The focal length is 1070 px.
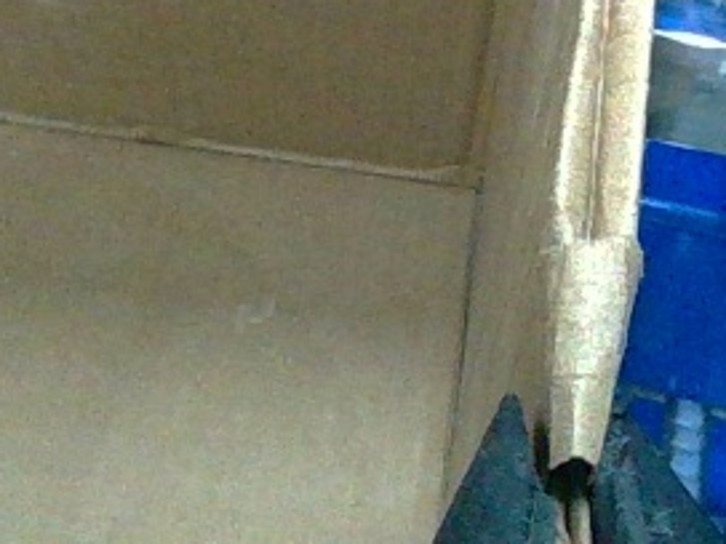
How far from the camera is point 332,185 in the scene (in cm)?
32.9

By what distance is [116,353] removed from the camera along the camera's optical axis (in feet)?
0.984

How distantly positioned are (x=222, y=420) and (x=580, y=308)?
0.668 ft

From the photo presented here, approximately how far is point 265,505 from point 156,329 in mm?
61

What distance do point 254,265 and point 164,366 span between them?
0.128ft

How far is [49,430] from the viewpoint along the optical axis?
0.287 meters

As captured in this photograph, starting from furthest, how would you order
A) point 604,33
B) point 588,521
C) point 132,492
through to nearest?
point 132,492
point 604,33
point 588,521

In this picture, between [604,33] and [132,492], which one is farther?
[132,492]

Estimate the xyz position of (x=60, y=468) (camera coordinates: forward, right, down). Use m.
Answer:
(0.281, -0.075, 0.048)

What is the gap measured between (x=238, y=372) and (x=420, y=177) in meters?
0.082

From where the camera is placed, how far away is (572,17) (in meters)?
0.136

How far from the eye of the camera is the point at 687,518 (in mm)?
79

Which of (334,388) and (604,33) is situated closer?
(604,33)

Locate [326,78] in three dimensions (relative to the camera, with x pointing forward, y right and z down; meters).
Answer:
(0.303, -0.010, -0.055)

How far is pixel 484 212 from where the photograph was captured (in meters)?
0.272

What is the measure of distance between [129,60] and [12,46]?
0.114ft

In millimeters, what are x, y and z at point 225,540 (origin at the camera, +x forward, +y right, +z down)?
(270, -33, 64)

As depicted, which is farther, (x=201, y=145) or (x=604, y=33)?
(x=201, y=145)

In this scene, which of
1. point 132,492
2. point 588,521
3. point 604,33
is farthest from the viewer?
point 132,492

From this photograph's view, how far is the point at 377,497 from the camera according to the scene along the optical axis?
276 millimetres

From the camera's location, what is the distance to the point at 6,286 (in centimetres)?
31.1

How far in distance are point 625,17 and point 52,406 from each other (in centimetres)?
21.4

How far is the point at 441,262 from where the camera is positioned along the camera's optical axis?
31.4 centimetres
